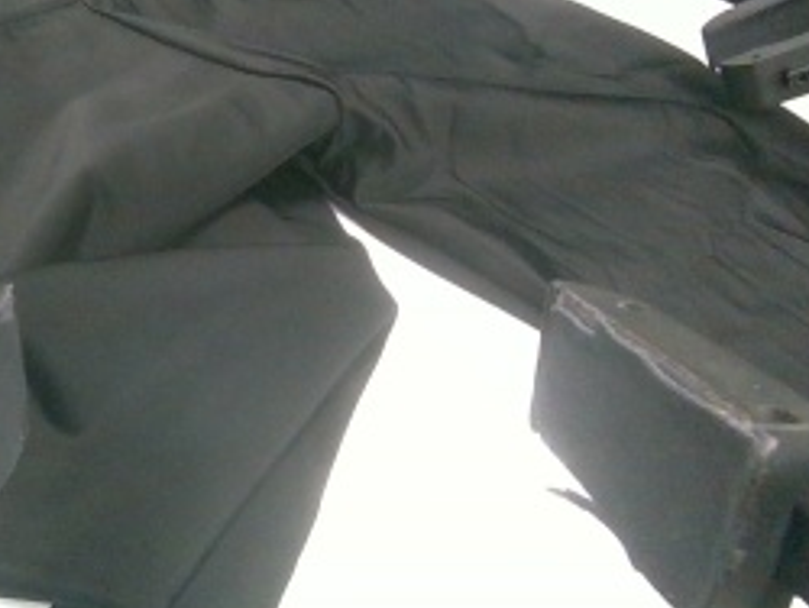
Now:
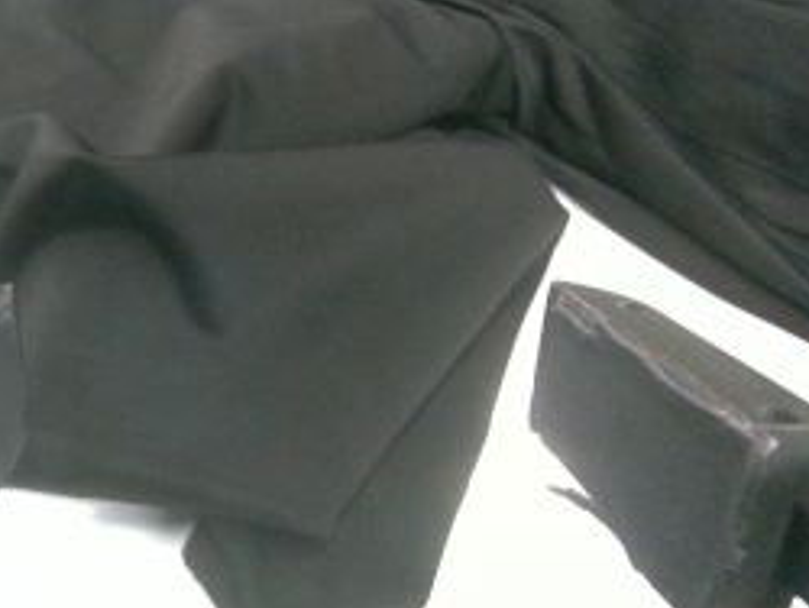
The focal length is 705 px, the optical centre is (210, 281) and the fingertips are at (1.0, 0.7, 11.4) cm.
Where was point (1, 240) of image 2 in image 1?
out of view
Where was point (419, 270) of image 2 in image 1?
[256, 359]
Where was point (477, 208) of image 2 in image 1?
[308, 307]
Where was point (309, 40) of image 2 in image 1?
[176, 134]
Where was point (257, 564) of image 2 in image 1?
out of view
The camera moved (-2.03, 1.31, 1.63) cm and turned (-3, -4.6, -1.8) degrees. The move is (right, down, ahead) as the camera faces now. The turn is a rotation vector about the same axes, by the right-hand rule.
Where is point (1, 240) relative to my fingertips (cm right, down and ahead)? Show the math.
In image 1: out of view, so can't triangulate
Depth ≈ 14.8 cm
Right of the camera = (x - centre x) · depth / focal length = (1 - 210) · 14.8 / 705 = -4.4 cm
Down from the camera = (y - centre y) · depth / focal length = (240 - 281) · 14.8 / 705 = -0.9 cm
From the fingertips = (right, down, depth) - fingertips = (-4.4, -0.9, 14.8) - (1.0, 0.7, 11.4) = (-5.4, -1.6, 3.4) cm
Would closing now pinch that exact spot? no
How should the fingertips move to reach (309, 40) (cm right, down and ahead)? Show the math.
In image 1: (176, 134)
Lens distortion: small
With the camera's turn undone = (176, 134) rotated by (3, 4.6, 1.8) degrees = (238, 95)
Parallax in x = 238 - 309 = -71 px
Pixels from centre = 238 - 210 = 28 px
Depth = (focal length · move right - pixels from centre · move ahead) / parallax = (705 · (-2.03) - 28 · 1.63) / (-71) = (-1431.15 - 45.64) / (-71) = -1476.79 / (-71) = 20.8 cm
Right of the camera = (x - centre x) · depth / focal length = (309 - 210) · 20.8 / 705 = 2.9 cm
Down from the camera = (y - centre y) · depth / focal length = (40 - 281) · 20.8 / 705 = -7.1 cm
From the fingertips = (right, down, depth) - fingertips = (2.9, -7.1, 20.8) - (1.0, 0.7, 11.4) = (1.9, -7.8, 9.4) cm
Would closing now pinch that exact spot? no
